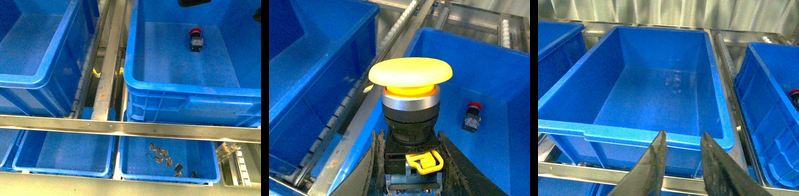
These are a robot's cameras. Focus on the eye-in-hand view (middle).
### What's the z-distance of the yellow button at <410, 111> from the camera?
74mm

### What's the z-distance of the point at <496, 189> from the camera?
61mm

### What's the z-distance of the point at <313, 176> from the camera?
367mm

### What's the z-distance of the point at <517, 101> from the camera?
471mm

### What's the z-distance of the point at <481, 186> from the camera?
61mm

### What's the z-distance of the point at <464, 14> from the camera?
909mm

